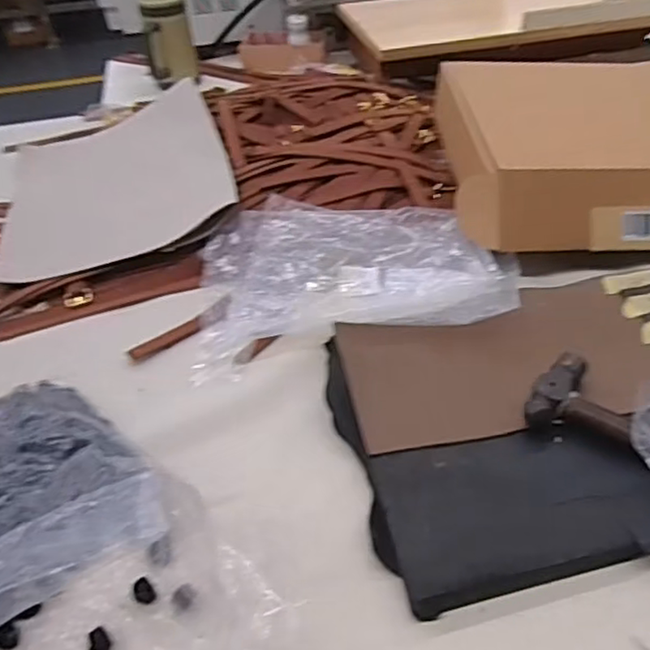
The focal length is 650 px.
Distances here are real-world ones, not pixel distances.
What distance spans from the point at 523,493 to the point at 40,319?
50.2 cm

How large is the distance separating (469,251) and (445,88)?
24.6 centimetres

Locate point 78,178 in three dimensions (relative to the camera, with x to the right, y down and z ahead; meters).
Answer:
(-0.317, -0.189, 0.873)

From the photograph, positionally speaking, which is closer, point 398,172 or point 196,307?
point 196,307

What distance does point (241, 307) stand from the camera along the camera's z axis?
633 mm

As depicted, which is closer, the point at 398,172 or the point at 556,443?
the point at 556,443

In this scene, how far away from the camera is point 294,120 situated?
2.957 feet

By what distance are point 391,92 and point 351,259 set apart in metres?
0.38

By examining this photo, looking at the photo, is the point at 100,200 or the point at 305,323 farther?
the point at 100,200

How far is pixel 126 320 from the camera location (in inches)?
26.36

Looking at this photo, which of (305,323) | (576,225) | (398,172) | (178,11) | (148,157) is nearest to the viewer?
(305,323)

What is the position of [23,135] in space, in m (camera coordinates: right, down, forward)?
(-0.442, -0.281, 1.006)

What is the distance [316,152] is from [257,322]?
0.31 metres

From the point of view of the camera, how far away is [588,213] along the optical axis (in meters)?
0.67

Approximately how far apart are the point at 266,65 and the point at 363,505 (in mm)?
988

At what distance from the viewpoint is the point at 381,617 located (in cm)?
41.2

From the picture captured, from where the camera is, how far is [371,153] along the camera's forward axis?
2.682 feet

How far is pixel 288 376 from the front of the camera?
0.59m

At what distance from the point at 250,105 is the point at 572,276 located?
508 millimetres

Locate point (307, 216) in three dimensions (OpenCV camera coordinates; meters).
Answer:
(-0.019, -0.119, 0.718)

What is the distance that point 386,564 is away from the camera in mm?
434

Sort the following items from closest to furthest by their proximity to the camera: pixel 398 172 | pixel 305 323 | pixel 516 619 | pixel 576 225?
pixel 516 619
pixel 305 323
pixel 576 225
pixel 398 172

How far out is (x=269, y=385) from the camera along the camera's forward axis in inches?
23.05
